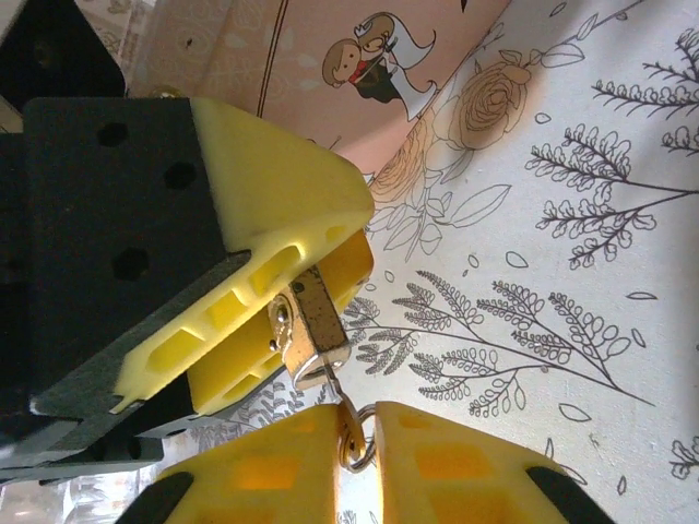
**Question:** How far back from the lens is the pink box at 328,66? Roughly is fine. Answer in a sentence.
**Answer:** The estimated depth of the pink box at 328,66 from the camera is 12 cm.

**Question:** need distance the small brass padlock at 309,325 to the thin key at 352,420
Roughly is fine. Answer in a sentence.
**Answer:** From the small brass padlock at 309,325 to the thin key at 352,420 it is 2 cm.

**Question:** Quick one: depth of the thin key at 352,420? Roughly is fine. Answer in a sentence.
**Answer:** From the lens, the thin key at 352,420 is about 9 cm away.

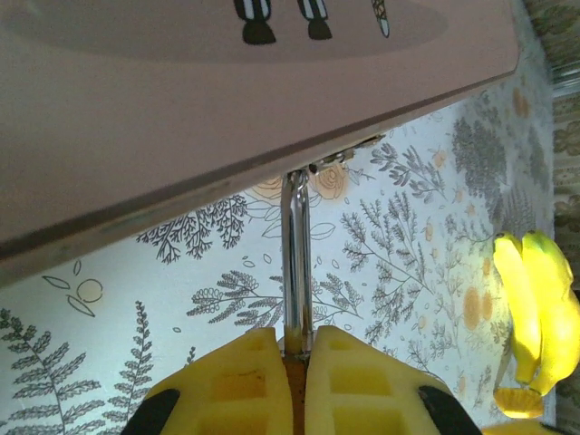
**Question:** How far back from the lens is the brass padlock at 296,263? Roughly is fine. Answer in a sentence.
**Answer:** The estimated depth of the brass padlock at 296,263 from the camera is 9 cm.

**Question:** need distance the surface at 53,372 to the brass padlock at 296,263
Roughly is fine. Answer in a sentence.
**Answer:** From the surface at 53,372 to the brass padlock at 296,263 it is 8 cm.

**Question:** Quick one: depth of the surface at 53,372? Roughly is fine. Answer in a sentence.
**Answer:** From the lens, the surface at 53,372 is about 10 cm away.

